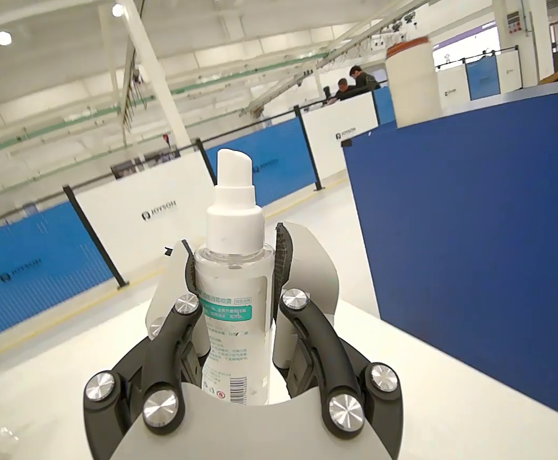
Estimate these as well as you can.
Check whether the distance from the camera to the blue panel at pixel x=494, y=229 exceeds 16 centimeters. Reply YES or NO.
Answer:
YES.
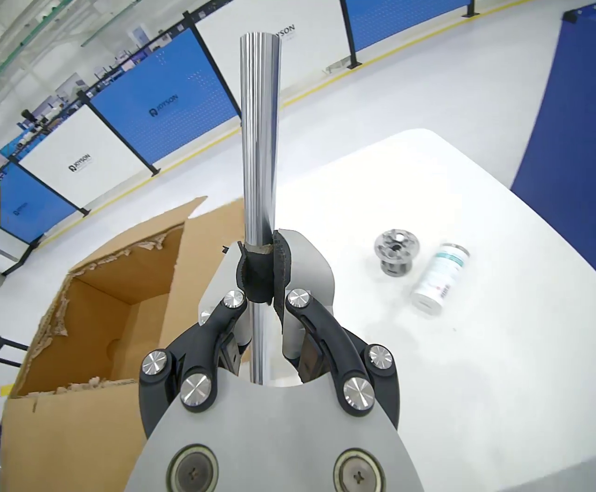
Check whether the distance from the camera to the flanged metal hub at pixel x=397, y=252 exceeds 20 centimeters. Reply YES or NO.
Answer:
YES.
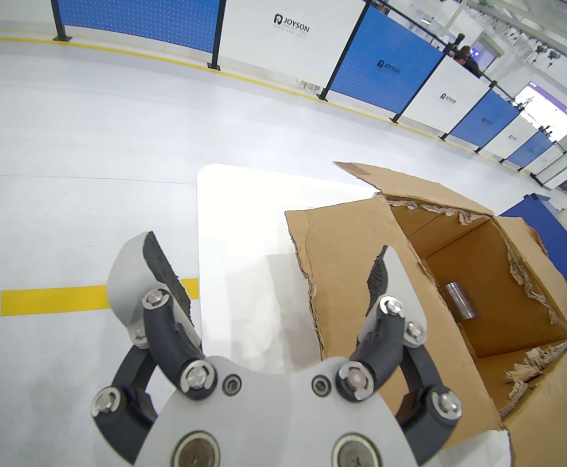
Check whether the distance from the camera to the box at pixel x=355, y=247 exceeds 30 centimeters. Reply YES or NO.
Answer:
NO.
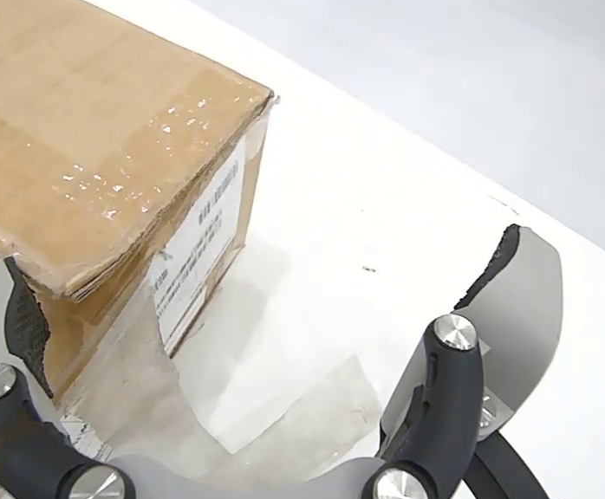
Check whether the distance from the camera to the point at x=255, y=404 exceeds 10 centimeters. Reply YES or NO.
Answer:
YES.
